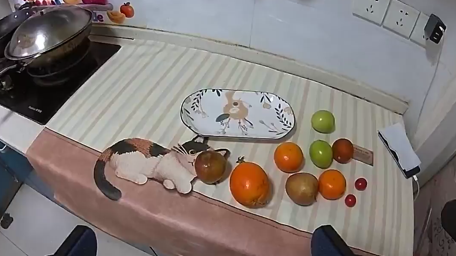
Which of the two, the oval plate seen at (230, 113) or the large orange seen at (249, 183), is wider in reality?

oval plate

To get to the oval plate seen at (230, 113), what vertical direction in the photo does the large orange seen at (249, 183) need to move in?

up

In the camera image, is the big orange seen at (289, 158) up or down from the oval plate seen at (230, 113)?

down

